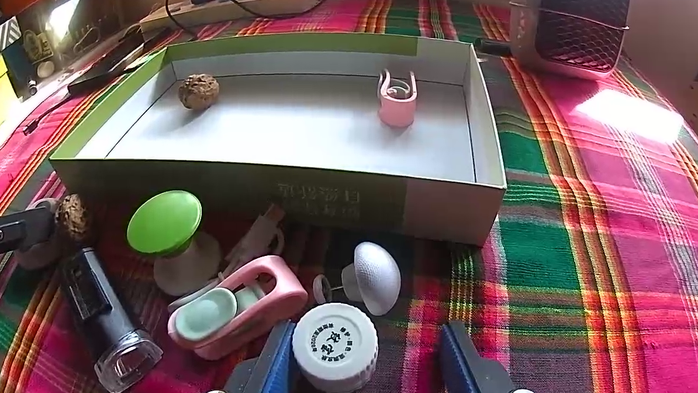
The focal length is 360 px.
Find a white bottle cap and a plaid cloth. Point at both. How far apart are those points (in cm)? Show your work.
White bottle cap: at (333, 338), depth ≈ 10.9 cm
Plaid cloth: at (622, 280), depth ≈ 14.0 cm
Difference across the image ≈ 13.4 cm
Depth difference = 14.0 - 10.9 = 3.1 cm
Total distance = sqrt(difference across the image^2 + depth difference^2) = sqrt(13.4^2 + 3.1^2) = 13.8 cm
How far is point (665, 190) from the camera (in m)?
0.18
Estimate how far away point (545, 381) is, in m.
0.12
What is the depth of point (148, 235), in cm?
11.9
